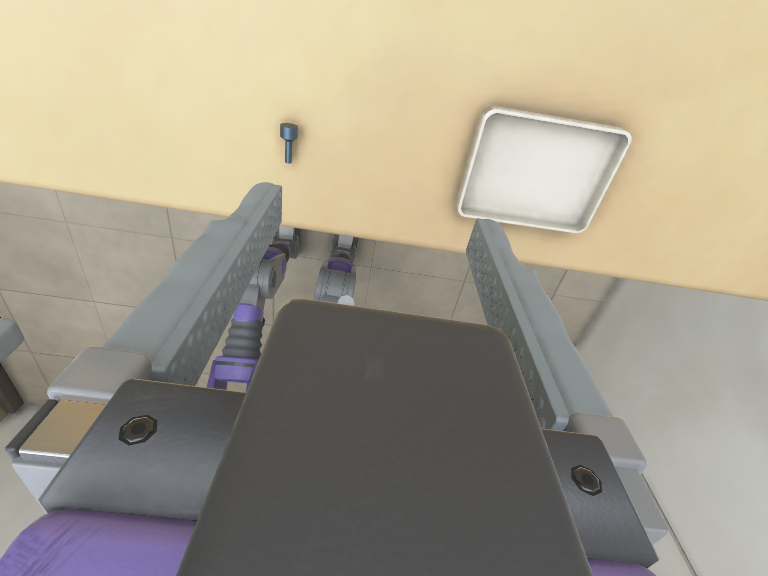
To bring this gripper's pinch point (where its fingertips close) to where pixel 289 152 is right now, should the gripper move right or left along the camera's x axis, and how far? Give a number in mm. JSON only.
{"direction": "left", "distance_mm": 76}

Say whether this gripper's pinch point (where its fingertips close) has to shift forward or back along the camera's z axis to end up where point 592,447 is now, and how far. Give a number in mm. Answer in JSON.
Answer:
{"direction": "back", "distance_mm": 100}

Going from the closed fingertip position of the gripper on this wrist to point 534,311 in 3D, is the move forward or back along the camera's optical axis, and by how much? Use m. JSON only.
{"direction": "back", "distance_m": 0.053}

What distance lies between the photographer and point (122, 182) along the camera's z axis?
34.9 cm

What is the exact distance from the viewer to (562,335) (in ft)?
0.351

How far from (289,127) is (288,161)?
0.028 metres

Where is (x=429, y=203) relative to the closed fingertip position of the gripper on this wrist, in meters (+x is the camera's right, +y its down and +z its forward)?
(0.044, -0.048, 0.191)

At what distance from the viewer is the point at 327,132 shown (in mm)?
321

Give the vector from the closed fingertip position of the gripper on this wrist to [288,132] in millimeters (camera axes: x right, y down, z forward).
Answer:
(-73, -94, 142)

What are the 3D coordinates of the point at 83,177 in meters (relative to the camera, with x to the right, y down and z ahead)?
(-0.268, -0.099, 0.347)

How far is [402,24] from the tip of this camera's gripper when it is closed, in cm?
19.4

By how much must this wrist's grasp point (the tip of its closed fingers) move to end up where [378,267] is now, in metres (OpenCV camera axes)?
(-0.017, -0.045, 1.246)

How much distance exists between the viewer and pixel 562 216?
14.13 inches

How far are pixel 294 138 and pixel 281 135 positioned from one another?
10 millimetres

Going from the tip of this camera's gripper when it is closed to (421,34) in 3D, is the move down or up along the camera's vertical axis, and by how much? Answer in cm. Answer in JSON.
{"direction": "up", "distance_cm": 15.3}

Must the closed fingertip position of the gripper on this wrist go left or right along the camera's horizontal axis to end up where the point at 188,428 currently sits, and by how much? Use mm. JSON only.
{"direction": "left", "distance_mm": 26}

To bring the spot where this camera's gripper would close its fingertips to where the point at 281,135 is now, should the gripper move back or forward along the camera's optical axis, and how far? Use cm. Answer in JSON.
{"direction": "forward", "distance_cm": 14.6}

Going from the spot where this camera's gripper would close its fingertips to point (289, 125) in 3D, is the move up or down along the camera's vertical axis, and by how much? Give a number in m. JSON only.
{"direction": "up", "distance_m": 0.101}

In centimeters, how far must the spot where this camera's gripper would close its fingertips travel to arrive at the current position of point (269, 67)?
20.6
